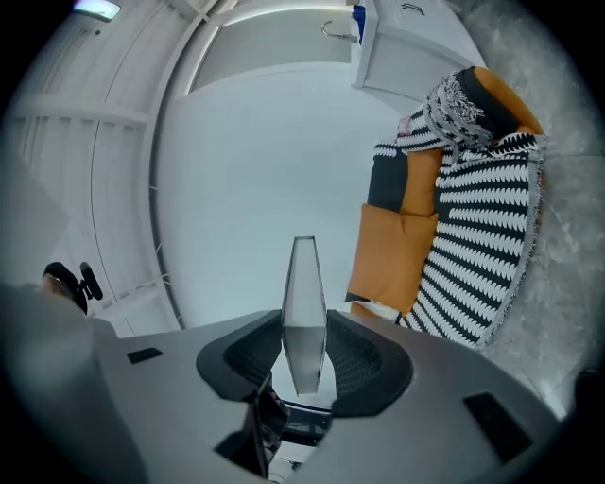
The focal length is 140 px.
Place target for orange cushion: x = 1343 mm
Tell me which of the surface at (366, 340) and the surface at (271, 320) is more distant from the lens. surface at (271, 320)
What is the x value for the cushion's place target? The x value for the cushion's place target is 1343 mm.
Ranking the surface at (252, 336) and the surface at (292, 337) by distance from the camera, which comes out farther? surface at (292, 337)
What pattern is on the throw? Black and white stripes
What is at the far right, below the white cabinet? A sofa or chair with a throw
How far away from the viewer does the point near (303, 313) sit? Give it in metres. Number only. 0.106
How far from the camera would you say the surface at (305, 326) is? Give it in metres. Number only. 0.100
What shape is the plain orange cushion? The orange cushion is roughly square.
